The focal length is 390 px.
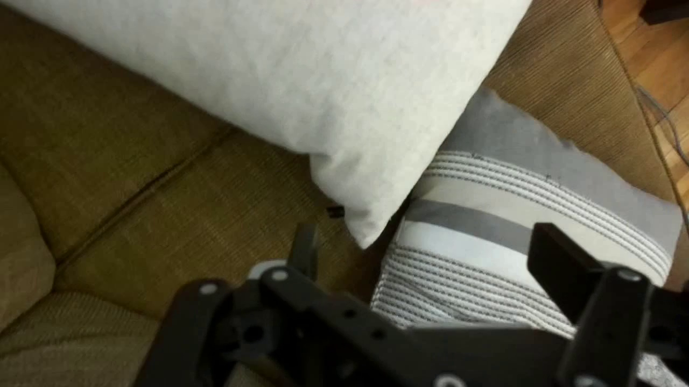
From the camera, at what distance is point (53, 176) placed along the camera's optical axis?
34.4 centimetres

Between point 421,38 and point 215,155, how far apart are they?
0.228 m

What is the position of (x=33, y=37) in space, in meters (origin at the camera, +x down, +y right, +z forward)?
(-0.128, -0.254, 0.321)

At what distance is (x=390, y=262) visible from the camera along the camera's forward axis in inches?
14.37

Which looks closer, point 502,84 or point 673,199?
point 502,84

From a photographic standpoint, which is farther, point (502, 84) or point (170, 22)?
point (502, 84)

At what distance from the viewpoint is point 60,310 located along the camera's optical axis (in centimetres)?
33.6

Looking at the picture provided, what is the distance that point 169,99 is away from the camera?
0.355 m

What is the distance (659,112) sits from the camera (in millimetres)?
1026

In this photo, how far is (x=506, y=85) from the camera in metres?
0.416

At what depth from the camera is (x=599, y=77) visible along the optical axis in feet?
1.452

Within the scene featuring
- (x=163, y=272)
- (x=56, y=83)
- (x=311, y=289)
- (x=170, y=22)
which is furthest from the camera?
(x=163, y=272)

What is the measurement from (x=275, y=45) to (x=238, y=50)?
0.81 inches

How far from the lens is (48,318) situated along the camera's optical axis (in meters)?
0.324

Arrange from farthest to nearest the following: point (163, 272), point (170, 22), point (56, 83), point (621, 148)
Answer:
point (621, 148) → point (163, 272) → point (56, 83) → point (170, 22)

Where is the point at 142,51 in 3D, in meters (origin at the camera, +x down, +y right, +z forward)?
(-0.080, -0.113, 0.219)

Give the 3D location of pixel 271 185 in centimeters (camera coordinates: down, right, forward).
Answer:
(-0.9, -7.4, 38.8)

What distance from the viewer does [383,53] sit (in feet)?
0.725

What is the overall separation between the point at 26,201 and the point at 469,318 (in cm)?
39.2

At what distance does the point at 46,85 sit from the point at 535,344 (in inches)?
15.62

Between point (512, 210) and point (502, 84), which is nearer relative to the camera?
point (512, 210)

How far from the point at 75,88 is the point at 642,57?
118.1cm

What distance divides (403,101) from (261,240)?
222mm
